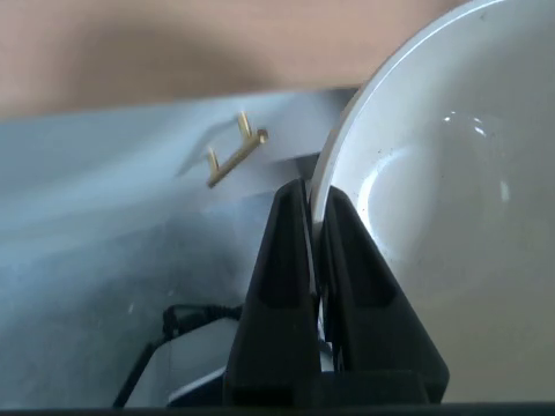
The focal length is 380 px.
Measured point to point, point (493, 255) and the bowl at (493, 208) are 2.1 cm apart.
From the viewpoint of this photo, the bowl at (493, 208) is 15.7 cm away.
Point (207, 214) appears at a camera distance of 95.3 cm.
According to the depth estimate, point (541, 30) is 11.4 cm from the camera.
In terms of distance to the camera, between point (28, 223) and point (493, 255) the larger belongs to point (28, 223).
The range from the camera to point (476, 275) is 16.0 cm.
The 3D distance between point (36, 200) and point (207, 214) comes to 63.7 cm.
